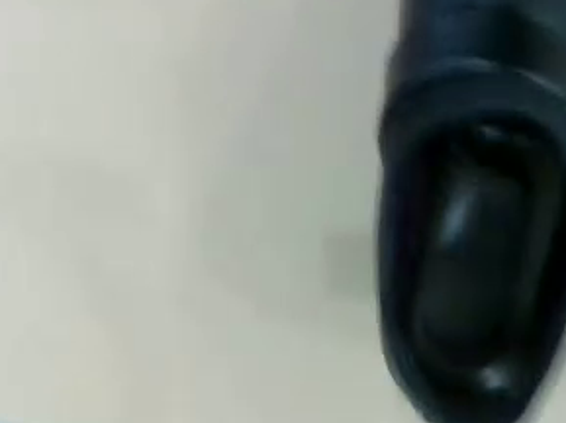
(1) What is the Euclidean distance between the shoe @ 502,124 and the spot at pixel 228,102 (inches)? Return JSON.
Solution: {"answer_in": 5.7}
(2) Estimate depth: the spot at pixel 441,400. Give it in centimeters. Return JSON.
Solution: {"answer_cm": 21.2}
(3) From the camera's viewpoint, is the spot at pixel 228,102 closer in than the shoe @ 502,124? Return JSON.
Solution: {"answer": false}
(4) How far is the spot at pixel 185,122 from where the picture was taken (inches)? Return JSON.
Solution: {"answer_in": 12.3}
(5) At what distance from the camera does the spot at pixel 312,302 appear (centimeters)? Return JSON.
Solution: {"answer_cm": 31.8}
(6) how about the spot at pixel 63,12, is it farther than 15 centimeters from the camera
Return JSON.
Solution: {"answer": true}
